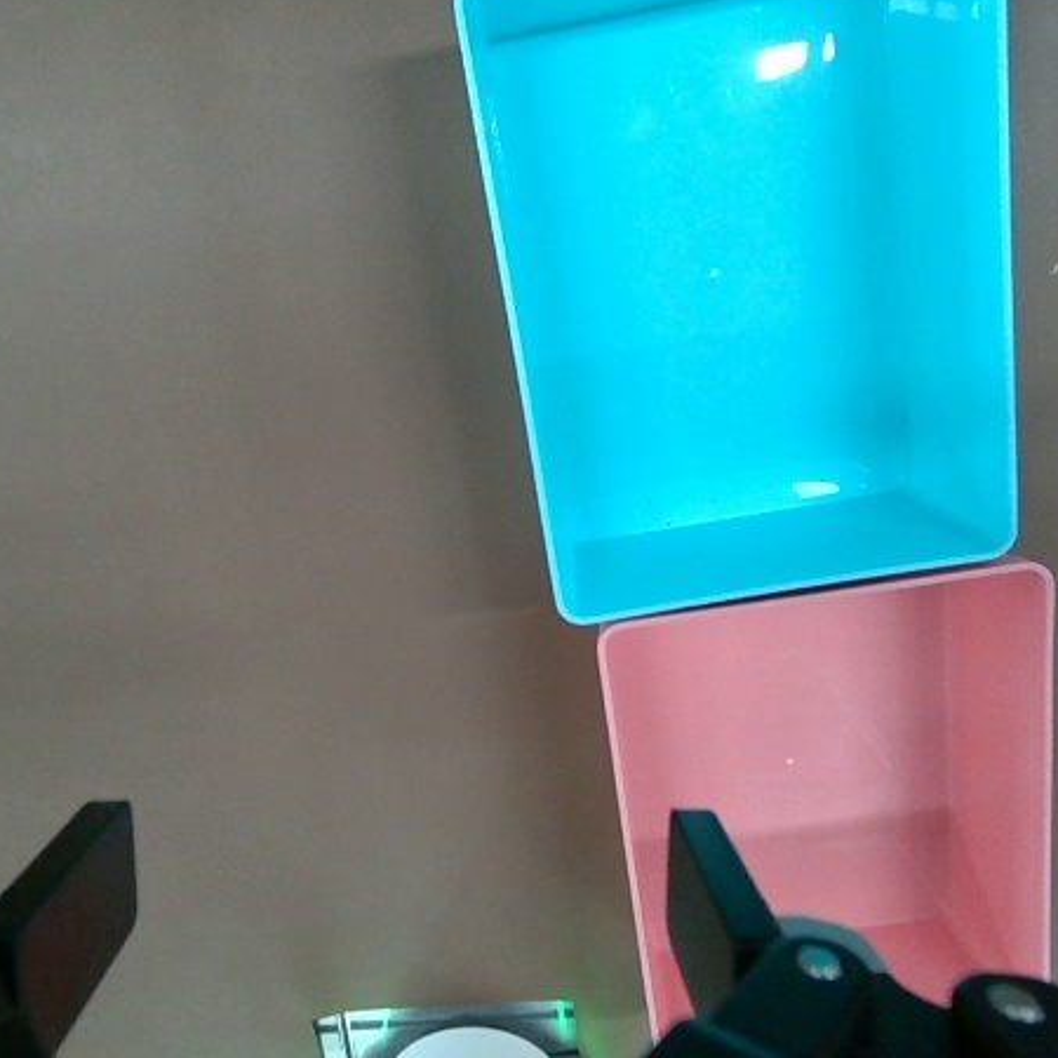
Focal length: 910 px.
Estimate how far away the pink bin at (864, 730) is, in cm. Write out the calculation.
Actual span ≈ 26.1 cm
Edges: (624, 828), (1048, 770)
Span in the image = √((1048 - 624)² + (828 - 770)²) = 428 px
Depth = focal length × actual span / span in the image = 910 × 26.1 / 428 = 55.5 cm
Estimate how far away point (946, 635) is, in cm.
58.6
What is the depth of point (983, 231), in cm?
43.9
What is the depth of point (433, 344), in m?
0.546
